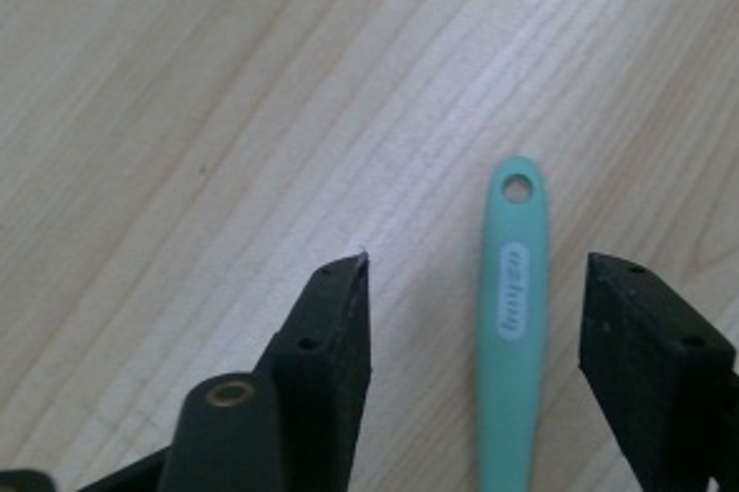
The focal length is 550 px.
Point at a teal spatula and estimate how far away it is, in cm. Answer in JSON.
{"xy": [510, 382], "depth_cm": 14.0}
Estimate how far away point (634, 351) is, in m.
0.08
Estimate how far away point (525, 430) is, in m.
0.14
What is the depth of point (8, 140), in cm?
15.9
